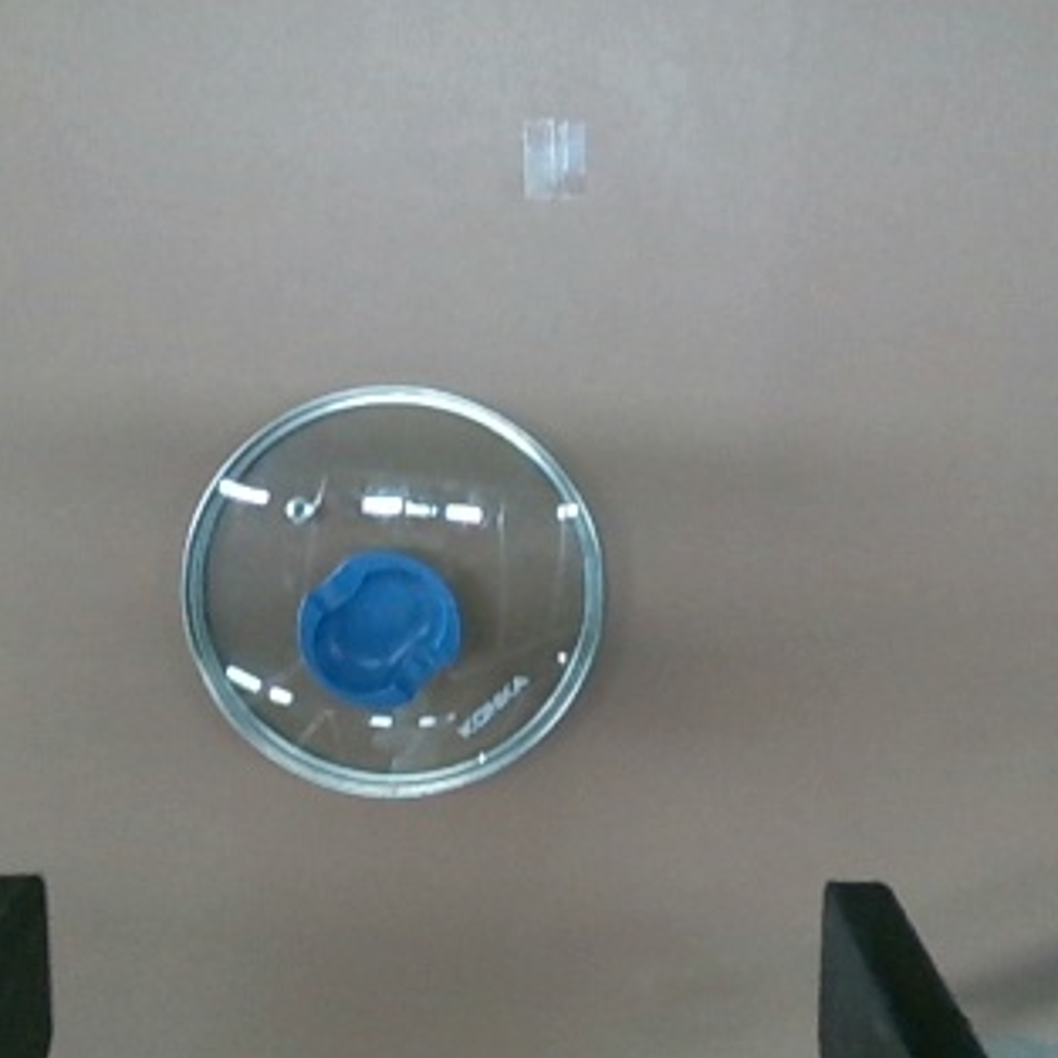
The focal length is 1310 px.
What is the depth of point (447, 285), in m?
0.523
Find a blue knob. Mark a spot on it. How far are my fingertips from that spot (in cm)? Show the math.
Where the fingertips would meet: pixel (442, 905), depth ≈ 16.4 cm
Blue knob: pixel (383, 616), depth ≈ 49.5 cm
Ahead = object depth − fingertip depth = 49.5 − 16.4 = 33.1 cm
Right of the fingertips ≈ -4.3 cm
Down from the fingertips ≈ 1.6 cm
Straight-line distance = √(ahead² + right² + down²) = √(33.1² + (-4.3)² + 1.6²) = 33.4 cm
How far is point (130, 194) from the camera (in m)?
0.517
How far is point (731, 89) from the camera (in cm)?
51.2
